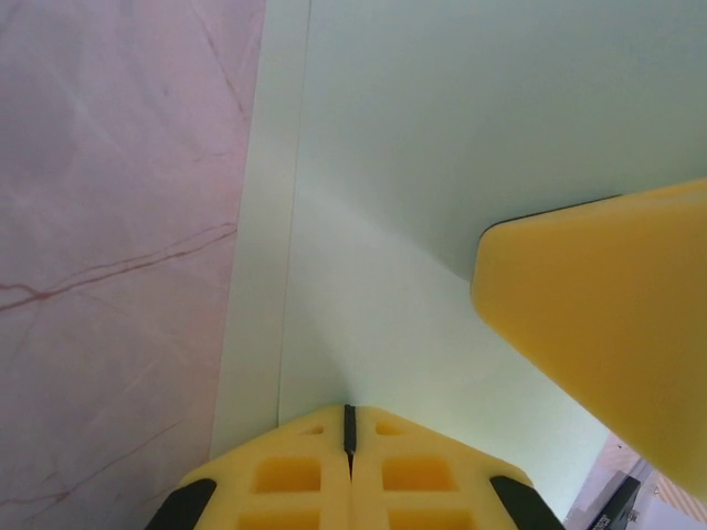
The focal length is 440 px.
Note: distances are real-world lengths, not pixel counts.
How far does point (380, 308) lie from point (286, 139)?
4.0 centimetres

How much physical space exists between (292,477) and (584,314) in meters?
0.052

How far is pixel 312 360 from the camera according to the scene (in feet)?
0.273

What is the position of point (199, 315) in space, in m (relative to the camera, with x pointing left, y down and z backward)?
(0.022, 0.007, -0.065)

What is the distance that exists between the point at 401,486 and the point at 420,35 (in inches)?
3.03

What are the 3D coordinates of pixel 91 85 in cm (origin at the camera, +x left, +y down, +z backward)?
(2.9, -2.0, -4.8)

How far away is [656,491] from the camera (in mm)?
573

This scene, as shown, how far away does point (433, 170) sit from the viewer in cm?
8.6

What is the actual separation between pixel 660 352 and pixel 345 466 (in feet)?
0.147

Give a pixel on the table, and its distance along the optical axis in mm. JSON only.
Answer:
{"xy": [111, 221], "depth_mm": 54}

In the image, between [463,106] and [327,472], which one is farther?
[463,106]

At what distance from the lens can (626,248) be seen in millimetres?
53

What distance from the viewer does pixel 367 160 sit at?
0.077 metres

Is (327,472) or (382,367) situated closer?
(327,472)

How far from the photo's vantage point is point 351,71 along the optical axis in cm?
7.0

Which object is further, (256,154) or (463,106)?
(463,106)

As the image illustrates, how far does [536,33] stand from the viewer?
0.298ft

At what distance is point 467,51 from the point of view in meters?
0.082
